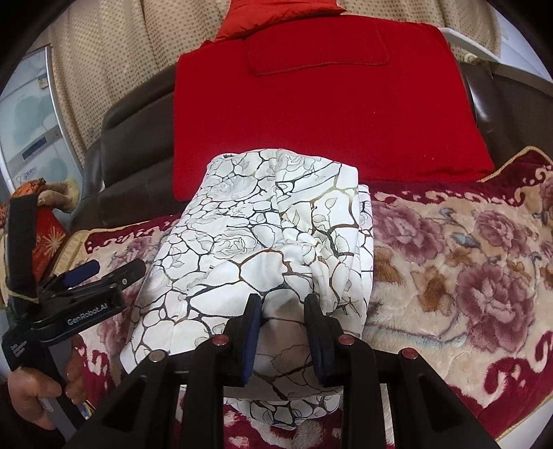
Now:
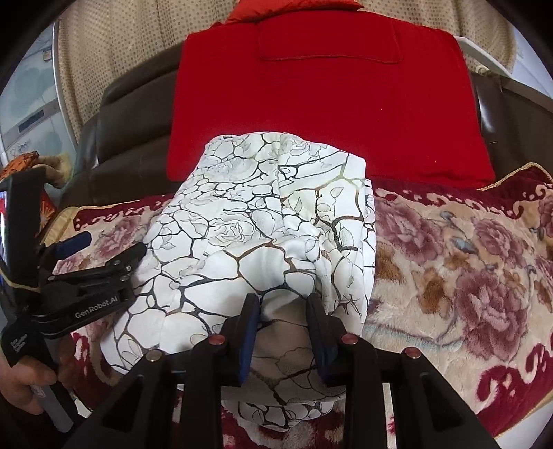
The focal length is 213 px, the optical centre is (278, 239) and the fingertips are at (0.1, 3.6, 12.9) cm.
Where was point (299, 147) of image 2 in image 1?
[294, 162]
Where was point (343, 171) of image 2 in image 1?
[336, 181]
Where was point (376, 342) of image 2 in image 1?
[377, 342]
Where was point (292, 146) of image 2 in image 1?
[288, 162]
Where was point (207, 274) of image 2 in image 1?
[210, 282]
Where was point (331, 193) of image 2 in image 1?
[326, 204]
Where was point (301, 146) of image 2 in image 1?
[296, 161]
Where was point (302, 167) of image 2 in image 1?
[298, 181]
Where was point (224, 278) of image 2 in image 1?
[225, 283]
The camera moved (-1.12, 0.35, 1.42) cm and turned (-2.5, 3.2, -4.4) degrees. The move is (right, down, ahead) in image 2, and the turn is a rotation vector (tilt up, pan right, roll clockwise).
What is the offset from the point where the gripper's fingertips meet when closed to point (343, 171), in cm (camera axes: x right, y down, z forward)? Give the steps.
Match in image 1: (336, 181)
Lens distortion: too large to triangulate
Depth ~ 18.9 cm
Right of the camera ~ 6.2 cm
Down from the camera ~ -6.6 cm
Offset = (right, down, depth) - fingertips = (6.2, -6.6, 18.9) - (0.1, 3.6, 12.9) = (6.1, -10.2, 6.0) cm
Between the fingers? no
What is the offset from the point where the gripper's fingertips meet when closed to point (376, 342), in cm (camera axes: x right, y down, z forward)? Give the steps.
Match in image 1: (377, 342)
Lens distortion: too large to triangulate
Depth ~ 14.3 cm
Right of the camera ~ 7.9 cm
Down from the camera ~ 8.2 cm
Offset = (right, down, depth) - fingertips = (7.9, 8.2, 14.3) - (0.1, 3.6, 12.9) = (7.8, 4.6, 1.4) cm
Between the fingers? no
